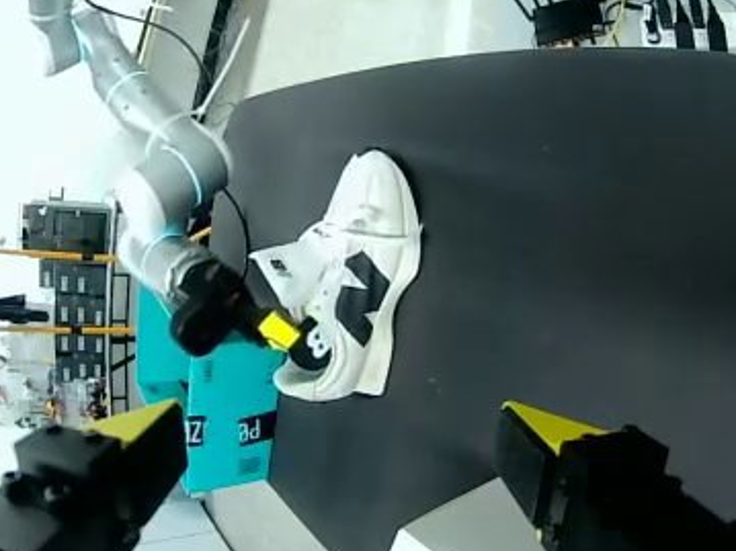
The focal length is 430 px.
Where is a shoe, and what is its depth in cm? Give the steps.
Location: (347, 273)
Opposite edges: (275, 291), (418, 265)
Apparent size = √((418 - 275)² + (291 - 265)²) = 145 px
Real size ≈ 15.4 cm
Depth = focal length · real size / apparent size = 430 · 15.4 / 145 = 45.7 cm
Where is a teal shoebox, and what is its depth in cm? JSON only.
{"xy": [228, 396], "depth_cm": 62.2}
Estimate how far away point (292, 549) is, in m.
2.021
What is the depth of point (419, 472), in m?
0.438
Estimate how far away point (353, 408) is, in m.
0.533
